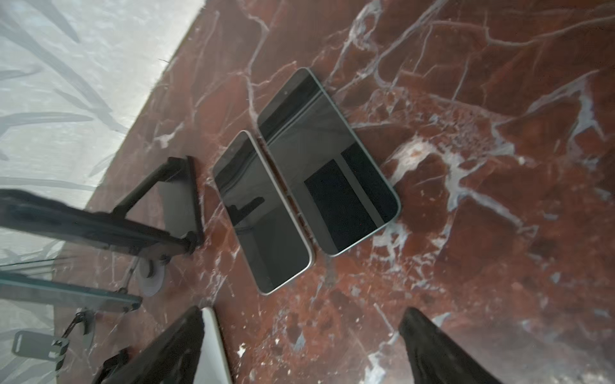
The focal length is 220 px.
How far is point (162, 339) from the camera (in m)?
0.074
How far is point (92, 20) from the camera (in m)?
0.301
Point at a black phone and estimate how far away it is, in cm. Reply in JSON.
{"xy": [272, 239], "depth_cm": 20.3}
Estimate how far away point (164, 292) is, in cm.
30.7
